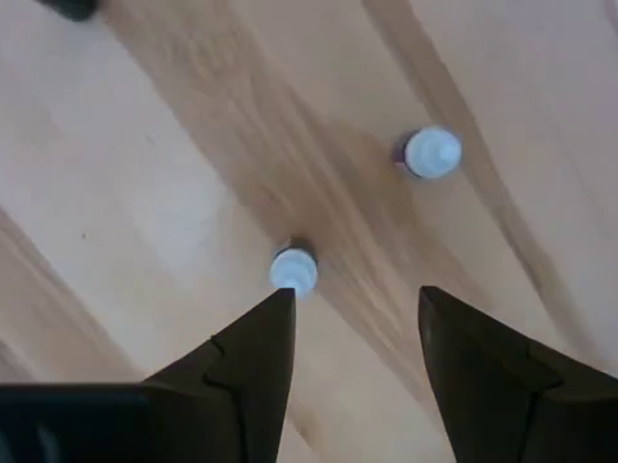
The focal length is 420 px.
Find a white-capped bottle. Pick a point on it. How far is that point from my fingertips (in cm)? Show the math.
Where the fingertips would meet: pixel (361, 308), depth ~ 11.0 cm
White-capped bottle: pixel (292, 269), depth ~ 15.6 cm
Forward = object depth - fingertip depth = 15.6 - 11.0 = 4.6 cm
Right of the fingertips ~ -2.1 cm
Down from the fingertips ~ -0.6 cm
Total distance = sqrt(forward**2 + right**2 + down**2) = sqrt(4.6**2 + (-2.1)**2 + (-0.6)**2) = 5.1 cm
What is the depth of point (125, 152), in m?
0.18
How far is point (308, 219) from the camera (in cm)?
18.5
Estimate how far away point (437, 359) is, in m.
0.09
